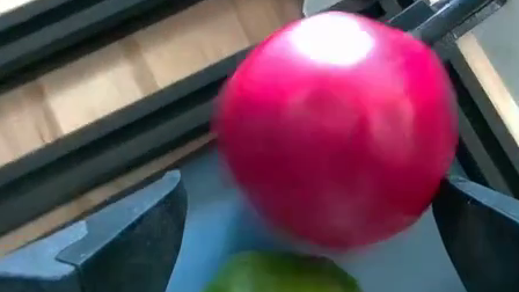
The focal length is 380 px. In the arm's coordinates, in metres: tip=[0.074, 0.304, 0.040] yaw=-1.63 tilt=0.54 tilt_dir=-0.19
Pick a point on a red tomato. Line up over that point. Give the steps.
Red tomato: pixel (337, 131)
Going straight down, the gripper lands at: (311, 188)
Gap right in the picture ~ 0.001 m
Gap up in the picture ~ 0.012 m
Picture right, in the arm's axes = (cos(yaw), sin(yaw)) = (cos(-1.63), sin(-1.63)) = (-0.059, -0.998)
Picture up, in the arm's axes = (-sin(yaw), cos(yaw)) = (0.998, -0.059)
Move = gap right * picture right + gap up * picture up = 0.001 * (-0.059, -0.998) + 0.012 * (0.998, -0.059) = (0.012, -0.002) m
Target = tip + move = (0.074, 0.304) + (0.012, -0.002) = (0.086, 0.302) m
Distance to move = sqrt(0.012**2 + (-0.002)**2) = 0.012 m
Lined up before the move (within 0.02 m)? 0.012 < 0.02, so yes
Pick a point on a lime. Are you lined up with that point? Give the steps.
Lime: pixel (279, 287)
Going straight down, the gripper lands at: (311, 188)
Gap right in the picture ~ -0.009 m
Gap up in the picture ~ -0.028 m
Picture right, in the arm's axes = (cos(yaw), sin(yaw)) = (cos(-1.63), sin(-1.63)) = (-0.059, -0.998)
Picture up, in the arm's axes = (-sin(yaw), cos(yaw)) = (0.998, -0.059)
Move = gap right * picture right + gap up * picture up = -0.009 * (-0.059, -0.998) + (-0.028) * (0.998, -0.059) = (-0.027, 0.011) m
Target = tip + move = (0.074, 0.304) + (-0.027, 0.011) = (0.047, 0.315) m
Distance to move = sqrt((-0.027)**2 + 0.011**2) = 0.029 m
Lined up (within 0.02 m)? 0.029 >= 0.02, so no
